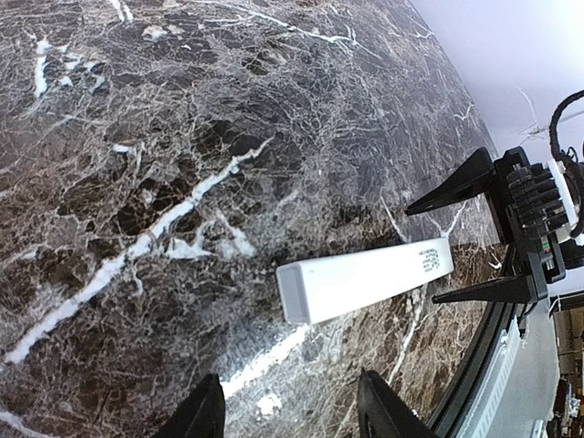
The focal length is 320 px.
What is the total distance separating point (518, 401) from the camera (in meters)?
0.334

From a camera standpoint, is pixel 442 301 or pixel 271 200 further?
pixel 442 301

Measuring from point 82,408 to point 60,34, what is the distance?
0.180 metres

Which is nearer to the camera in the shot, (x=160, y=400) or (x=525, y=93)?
(x=160, y=400)

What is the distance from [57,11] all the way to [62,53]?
3.6 centimetres

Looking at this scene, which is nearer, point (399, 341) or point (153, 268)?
point (153, 268)

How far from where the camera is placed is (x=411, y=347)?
0.208 meters

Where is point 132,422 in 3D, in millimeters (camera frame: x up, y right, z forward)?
(-83, -64, 97)

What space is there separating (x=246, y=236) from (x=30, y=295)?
10.3cm

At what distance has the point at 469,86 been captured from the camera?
0.559 metres

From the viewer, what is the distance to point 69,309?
0.097m

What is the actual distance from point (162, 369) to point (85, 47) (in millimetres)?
164

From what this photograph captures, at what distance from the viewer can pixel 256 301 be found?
0.485 ft

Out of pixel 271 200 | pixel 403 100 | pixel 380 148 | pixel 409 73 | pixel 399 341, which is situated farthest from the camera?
pixel 409 73

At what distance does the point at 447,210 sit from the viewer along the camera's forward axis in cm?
30.1

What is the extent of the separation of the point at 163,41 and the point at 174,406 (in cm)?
19.1

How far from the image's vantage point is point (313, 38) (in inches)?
9.62

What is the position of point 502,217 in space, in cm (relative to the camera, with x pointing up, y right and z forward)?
(0.1, 17.2, 21.8)

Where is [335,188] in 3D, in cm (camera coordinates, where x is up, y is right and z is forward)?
(2.0, 2.8, 20.3)

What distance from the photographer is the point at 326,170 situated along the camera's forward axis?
7.98 inches

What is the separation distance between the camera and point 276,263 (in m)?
0.160

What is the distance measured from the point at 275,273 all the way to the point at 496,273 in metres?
0.348

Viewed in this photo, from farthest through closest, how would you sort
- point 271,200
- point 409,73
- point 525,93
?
point 525,93 → point 409,73 → point 271,200
